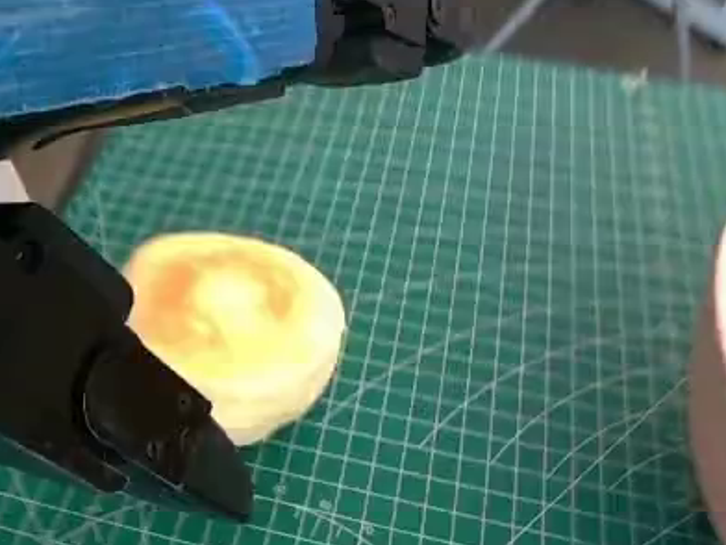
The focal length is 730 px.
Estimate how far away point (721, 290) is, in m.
0.184
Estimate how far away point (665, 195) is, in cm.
32.5
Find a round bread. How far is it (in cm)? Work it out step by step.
Pixel: (234, 325)
Endpoints: (165, 234), (316, 400)
Span in the image = √((316 − 165)² + (400 − 234)²) = 224 px
Real span ≈ 7.4 cm
Depth = focal length × real span ÷ span in the image = 730 × 7.4 ÷ 224 = 24.1 cm
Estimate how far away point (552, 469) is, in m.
0.243
